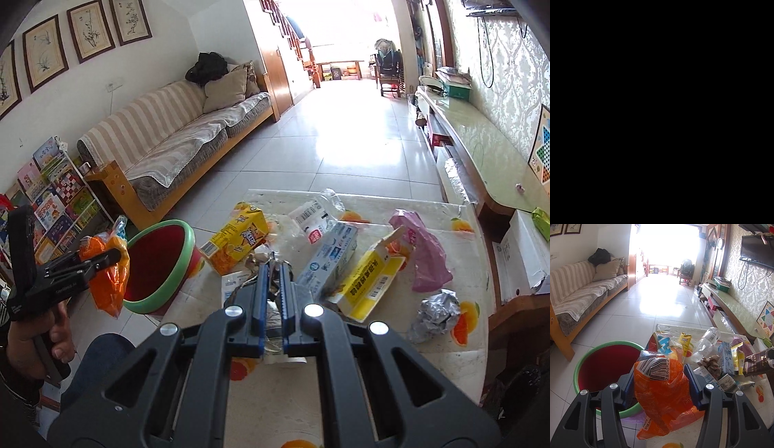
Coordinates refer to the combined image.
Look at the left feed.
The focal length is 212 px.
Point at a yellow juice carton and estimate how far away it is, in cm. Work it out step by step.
Position in the image: (237, 241)
Edges: (210, 265), (262, 211)
Size in pixels = √((262 - 210)² + (265 - 211)²) = 75 px
Actual size ≈ 13.2 cm
Depth = focal length × actual size / size in pixels = 212 × 13.2 / 75 = 37.3 cm
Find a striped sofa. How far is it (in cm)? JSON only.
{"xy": [193, 135], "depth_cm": 135.6}
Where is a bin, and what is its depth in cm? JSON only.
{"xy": [186, 262], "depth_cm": 36.4}
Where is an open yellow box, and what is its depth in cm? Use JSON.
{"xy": [371, 286], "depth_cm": 25.4}
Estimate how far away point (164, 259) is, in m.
0.529
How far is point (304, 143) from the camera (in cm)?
167.3
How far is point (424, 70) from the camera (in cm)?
167.2
